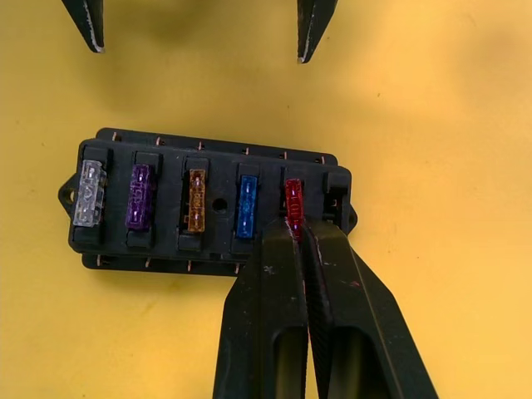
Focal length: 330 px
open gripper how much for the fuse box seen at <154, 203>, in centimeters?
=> ~5.0 centimeters
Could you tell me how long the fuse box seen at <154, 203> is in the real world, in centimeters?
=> ~11.2 centimeters
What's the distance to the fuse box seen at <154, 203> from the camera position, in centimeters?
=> ~10.8 centimeters
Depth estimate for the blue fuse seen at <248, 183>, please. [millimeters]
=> ~110 millimeters
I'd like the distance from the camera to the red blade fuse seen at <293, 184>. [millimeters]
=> ~108 millimeters
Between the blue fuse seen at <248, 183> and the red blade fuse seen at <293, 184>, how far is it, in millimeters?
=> ~15 millimeters
